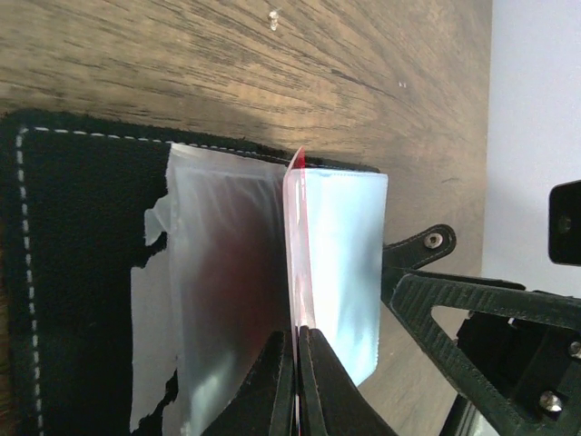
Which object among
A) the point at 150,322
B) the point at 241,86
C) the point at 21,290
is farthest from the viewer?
the point at 241,86

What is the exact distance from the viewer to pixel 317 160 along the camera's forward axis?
0.469 ft

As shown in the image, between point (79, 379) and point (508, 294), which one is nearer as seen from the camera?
point (79, 379)

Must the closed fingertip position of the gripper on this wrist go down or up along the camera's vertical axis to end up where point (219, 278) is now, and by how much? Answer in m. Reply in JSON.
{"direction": "up", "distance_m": 0.018}

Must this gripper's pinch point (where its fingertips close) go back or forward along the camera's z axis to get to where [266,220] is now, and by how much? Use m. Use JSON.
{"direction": "forward", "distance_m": 0.023}

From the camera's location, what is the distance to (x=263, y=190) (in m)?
0.116

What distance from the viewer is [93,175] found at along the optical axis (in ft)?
0.237

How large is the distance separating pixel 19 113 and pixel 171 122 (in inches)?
1.26

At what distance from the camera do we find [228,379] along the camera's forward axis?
0.106 metres

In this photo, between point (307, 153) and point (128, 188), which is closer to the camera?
point (128, 188)

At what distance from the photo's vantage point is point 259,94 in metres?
0.113

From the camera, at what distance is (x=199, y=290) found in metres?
0.096

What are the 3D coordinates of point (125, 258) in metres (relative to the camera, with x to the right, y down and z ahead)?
(-0.037, 0.008, 0.079)

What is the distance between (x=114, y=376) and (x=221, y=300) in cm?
3.3

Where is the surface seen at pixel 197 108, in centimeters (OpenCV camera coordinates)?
(-2.6, -3.0, 9.4)

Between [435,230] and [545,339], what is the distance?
81 millimetres

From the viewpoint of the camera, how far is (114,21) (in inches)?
2.98

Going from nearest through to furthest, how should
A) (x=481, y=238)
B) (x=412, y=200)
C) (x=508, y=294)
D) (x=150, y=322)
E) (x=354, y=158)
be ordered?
(x=150, y=322) → (x=508, y=294) → (x=354, y=158) → (x=412, y=200) → (x=481, y=238)

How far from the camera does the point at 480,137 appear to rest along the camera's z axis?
44.0 centimetres

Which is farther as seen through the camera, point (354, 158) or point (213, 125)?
point (354, 158)

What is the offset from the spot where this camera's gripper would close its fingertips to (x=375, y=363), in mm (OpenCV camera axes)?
(40, 36, 80)

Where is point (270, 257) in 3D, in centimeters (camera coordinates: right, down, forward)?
(-0.8, 1.2, 12.1)

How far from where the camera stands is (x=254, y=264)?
114mm

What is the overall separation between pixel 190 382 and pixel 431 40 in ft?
0.898

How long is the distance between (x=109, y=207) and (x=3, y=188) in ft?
0.060

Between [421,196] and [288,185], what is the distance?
165mm

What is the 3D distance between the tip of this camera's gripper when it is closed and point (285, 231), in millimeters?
44
